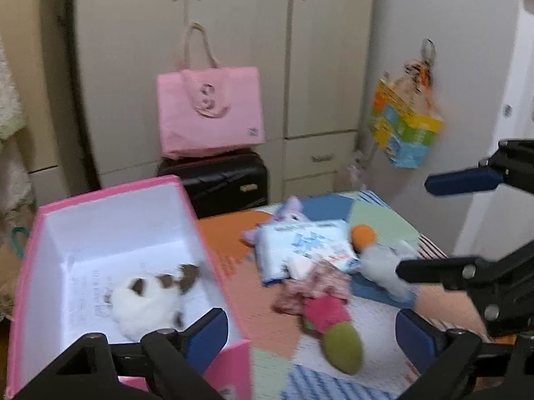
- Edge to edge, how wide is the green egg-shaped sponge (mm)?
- Looks like 41 millimeters.
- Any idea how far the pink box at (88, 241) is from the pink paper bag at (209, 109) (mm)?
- About 644 millimeters.
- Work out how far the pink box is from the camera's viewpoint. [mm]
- Depth: 394 millimeters.
